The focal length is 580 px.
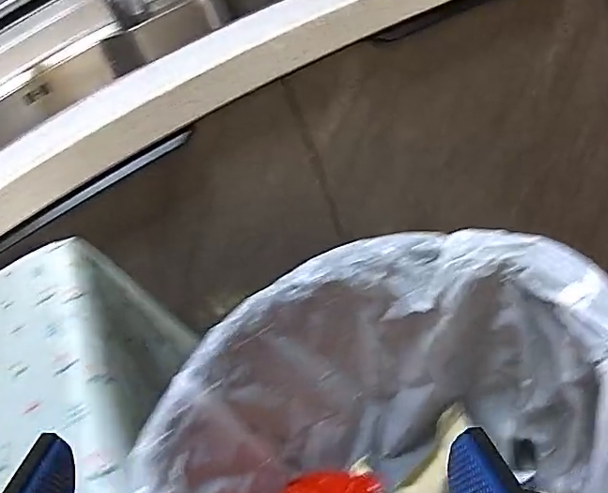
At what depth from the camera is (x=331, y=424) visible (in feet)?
1.324

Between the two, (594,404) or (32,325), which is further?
(32,325)

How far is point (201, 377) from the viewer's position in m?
0.311

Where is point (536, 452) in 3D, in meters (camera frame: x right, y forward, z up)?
(0.167, 0.371, -0.142)

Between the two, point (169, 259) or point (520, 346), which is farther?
point (169, 259)

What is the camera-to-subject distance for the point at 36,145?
0.528 m

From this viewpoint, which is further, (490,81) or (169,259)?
(490,81)

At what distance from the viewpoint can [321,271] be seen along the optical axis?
0.331m

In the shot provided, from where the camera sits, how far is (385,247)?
0.325 meters

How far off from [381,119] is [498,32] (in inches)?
7.72

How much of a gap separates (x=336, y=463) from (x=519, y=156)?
526 mm

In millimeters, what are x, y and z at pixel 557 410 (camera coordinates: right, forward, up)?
(154, 318, -96)

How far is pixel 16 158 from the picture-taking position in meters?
0.524

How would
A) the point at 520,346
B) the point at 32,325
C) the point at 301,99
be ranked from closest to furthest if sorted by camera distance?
the point at 520,346 < the point at 32,325 < the point at 301,99

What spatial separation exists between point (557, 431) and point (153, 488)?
24.6cm

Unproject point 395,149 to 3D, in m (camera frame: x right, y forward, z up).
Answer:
(0.106, 0.665, 0.112)

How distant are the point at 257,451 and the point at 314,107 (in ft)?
1.216

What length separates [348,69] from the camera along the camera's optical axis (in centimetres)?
59.2

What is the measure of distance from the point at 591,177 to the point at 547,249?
0.693 meters

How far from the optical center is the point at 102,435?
0.982 ft

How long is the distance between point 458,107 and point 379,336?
16.41 inches

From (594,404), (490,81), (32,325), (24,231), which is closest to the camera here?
(594,404)

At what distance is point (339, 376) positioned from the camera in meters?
0.379
